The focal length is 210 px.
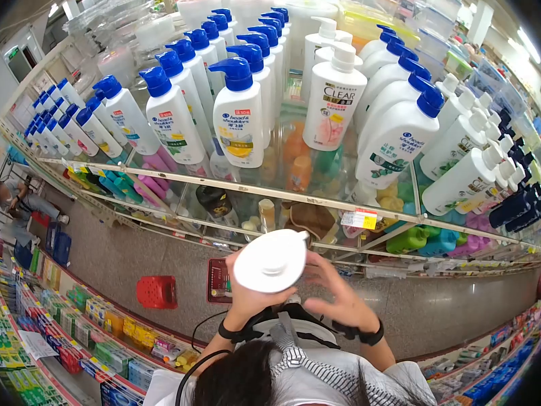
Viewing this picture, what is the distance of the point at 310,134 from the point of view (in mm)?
393

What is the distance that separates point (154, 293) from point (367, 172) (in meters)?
1.377

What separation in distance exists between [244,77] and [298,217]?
1.739ft

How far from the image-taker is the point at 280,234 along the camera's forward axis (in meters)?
0.244

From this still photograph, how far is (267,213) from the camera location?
0.595 meters

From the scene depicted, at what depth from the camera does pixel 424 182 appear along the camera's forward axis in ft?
1.290

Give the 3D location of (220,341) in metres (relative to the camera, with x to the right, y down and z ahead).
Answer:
(-0.087, 0.251, 0.305)

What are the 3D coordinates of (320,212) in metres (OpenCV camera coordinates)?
(0.169, 0.031, 0.680)

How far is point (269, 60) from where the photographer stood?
0.920 ft

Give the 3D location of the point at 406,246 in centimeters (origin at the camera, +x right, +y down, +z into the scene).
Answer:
(44.9, 14.3, 56.4)

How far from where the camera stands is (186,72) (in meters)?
0.273

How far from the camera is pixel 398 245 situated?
60.5 cm

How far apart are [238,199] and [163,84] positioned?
127.6 centimetres

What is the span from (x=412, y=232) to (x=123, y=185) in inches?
39.76

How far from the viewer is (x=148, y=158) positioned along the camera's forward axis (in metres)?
0.655

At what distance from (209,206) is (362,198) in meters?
0.451

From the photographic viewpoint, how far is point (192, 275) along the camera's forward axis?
4.456ft
